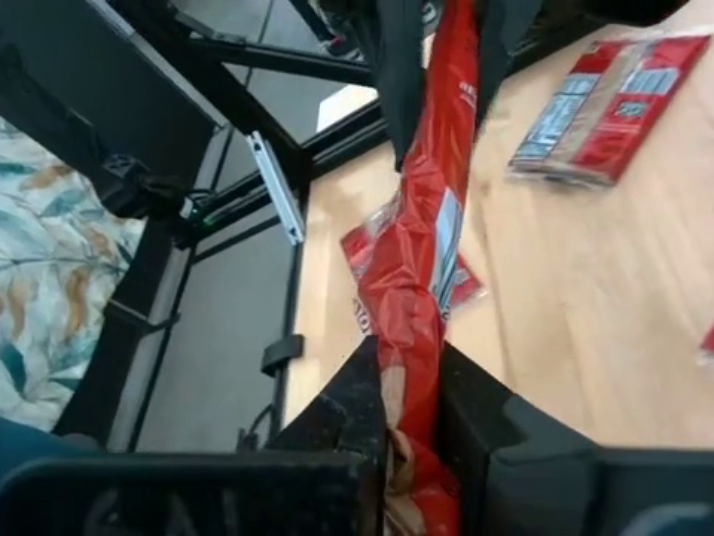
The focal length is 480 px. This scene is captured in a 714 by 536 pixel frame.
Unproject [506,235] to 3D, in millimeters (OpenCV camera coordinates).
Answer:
(132, -28, 431)

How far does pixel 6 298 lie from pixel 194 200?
1.606 metres

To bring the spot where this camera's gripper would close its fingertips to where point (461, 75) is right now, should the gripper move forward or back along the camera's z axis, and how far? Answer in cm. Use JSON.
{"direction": "forward", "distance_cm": 1.8}

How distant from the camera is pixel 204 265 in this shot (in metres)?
2.535

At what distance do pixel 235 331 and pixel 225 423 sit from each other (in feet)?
1.346

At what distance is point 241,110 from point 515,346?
42.3 centimetres

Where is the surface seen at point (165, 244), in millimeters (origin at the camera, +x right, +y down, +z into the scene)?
(-1090, -132, 2710)

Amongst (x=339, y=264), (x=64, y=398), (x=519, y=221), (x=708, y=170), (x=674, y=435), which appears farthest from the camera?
(x=64, y=398)

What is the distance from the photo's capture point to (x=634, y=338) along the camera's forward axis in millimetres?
324

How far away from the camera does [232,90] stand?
566 mm

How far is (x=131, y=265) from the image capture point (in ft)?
8.037

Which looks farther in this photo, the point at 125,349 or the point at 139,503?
the point at 125,349

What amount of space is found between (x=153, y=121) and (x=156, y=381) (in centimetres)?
165.6

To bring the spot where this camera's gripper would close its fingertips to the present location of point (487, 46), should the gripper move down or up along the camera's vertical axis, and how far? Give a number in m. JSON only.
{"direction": "up", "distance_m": 0.085}

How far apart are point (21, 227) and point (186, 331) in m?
0.833

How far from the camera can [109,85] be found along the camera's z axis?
9.010 ft

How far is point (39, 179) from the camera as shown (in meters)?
2.155

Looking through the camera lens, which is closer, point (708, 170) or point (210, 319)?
point (708, 170)

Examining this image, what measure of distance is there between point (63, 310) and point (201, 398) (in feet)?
2.461

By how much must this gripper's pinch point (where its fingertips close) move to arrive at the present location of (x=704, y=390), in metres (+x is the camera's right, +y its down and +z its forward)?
(0.198, 0.053, 0.177)

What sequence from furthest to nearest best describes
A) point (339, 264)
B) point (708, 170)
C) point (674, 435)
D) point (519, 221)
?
1. point (339, 264)
2. point (519, 221)
3. point (708, 170)
4. point (674, 435)

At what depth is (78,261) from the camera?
2193 mm

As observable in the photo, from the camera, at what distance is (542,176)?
0.437 metres

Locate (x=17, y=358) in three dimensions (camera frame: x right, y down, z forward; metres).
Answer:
(-1.340, 0.354, 1.842)

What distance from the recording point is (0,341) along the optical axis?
1.813 m

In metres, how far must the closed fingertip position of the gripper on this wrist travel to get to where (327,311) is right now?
0.410

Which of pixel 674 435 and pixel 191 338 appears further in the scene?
pixel 191 338
